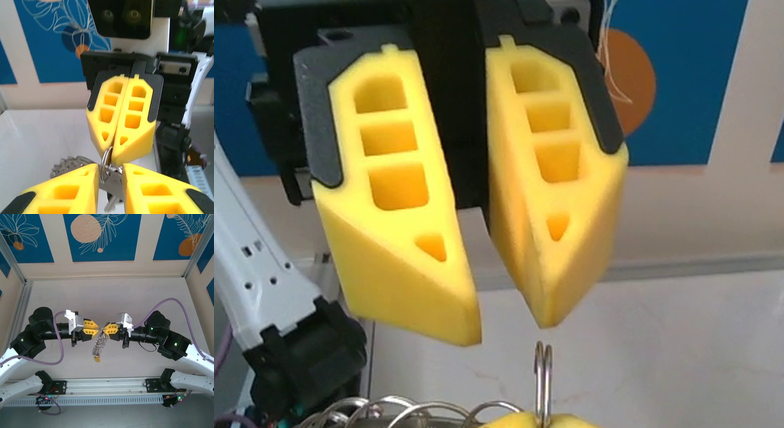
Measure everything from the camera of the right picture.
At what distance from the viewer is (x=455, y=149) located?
160mm

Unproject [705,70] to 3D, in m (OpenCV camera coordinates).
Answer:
(0.281, -0.194, 0.708)

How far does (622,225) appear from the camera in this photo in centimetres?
82.1

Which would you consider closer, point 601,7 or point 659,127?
point 601,7

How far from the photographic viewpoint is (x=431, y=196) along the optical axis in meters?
0.101

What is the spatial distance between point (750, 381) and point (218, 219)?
0.559m

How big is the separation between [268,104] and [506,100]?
6.8 cm

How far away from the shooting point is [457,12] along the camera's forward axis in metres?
0.137

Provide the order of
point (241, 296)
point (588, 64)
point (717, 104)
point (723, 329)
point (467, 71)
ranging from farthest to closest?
point (717, 104), point (723, 329), point (241, 296), point (467, 71), point (588, 64)

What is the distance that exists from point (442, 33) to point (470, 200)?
0.170ft

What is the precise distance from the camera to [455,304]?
0.091 metres

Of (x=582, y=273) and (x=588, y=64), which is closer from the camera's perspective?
(x=582, y=273)

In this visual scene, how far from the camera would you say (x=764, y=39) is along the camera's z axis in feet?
2.291

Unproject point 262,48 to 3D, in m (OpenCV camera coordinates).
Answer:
(-0.056, -0.039, 0.133)

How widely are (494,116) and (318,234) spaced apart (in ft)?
2.238

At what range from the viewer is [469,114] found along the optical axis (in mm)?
154

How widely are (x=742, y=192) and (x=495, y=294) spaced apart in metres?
0.436

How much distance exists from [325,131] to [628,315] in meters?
0.620

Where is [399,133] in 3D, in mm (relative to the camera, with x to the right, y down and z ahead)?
(-20, -16, 110)

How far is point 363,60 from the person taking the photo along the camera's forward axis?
120 millimetres

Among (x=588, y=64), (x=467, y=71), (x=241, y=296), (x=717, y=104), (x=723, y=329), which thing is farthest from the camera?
(x=717, y=104)

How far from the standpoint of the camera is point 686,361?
1.972ft
